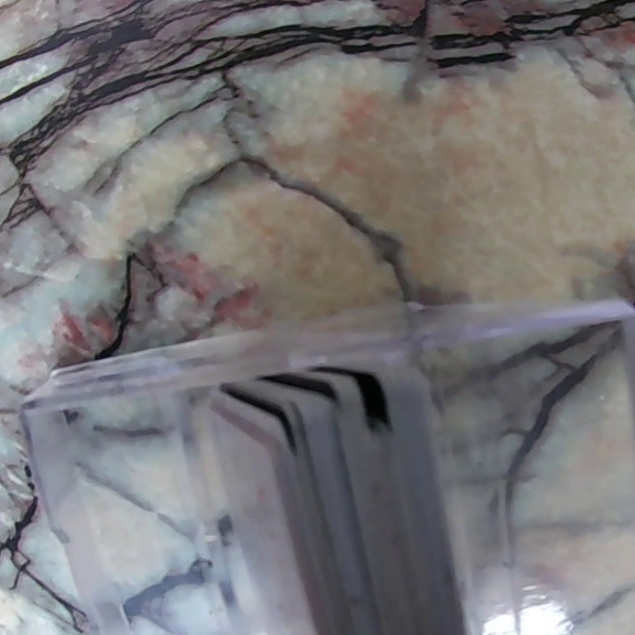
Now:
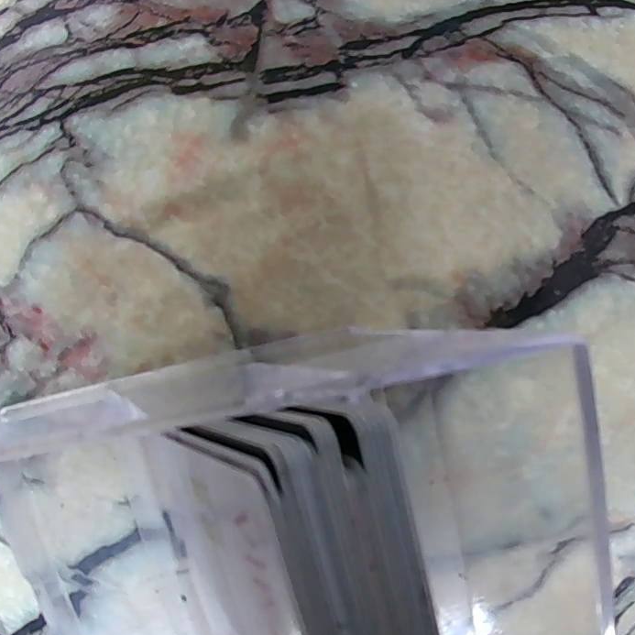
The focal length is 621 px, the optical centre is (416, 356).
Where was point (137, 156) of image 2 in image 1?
[307, 110]
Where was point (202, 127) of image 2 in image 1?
[373, 86]
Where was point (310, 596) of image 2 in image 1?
moved
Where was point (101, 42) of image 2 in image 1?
out of view
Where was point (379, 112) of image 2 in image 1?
[546, 84]
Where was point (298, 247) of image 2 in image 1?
[470, 209]
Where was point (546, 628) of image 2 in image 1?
out of view
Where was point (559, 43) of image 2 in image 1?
out of view
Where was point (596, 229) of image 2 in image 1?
out of view
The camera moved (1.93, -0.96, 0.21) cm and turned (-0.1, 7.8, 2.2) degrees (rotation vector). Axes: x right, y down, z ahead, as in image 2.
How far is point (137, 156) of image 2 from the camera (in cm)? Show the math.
Same point in image 1: (307, 110)
Lens distortion: too large to triangulate
Estimated depth: about 12.7 cm
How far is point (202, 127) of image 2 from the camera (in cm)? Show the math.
Same point in image 1: (373, 86)
Lens distortion: too large to triangulate
Estimated depth: about 13.1 cm
